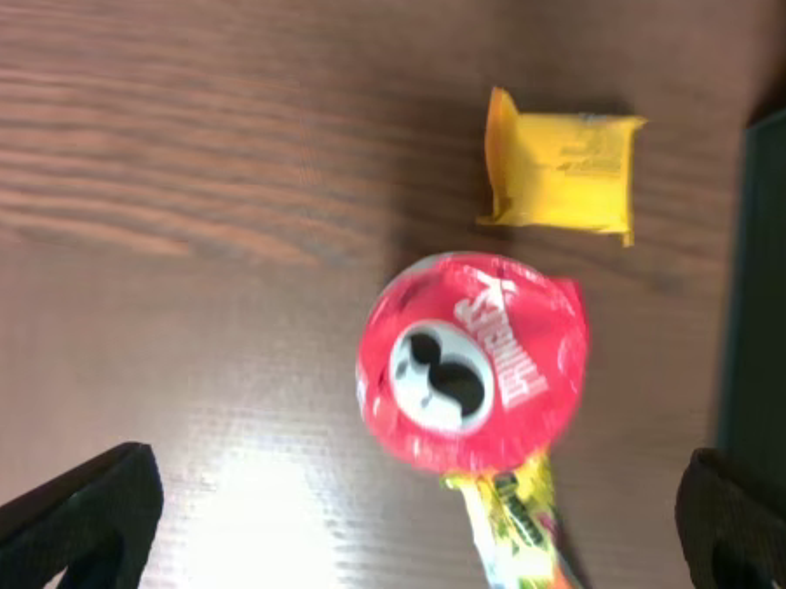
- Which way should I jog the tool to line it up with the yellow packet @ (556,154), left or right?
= right
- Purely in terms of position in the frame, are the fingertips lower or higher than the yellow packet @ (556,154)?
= lower
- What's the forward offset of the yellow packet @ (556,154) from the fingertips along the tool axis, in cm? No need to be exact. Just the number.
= 18
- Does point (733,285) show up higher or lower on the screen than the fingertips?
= higher
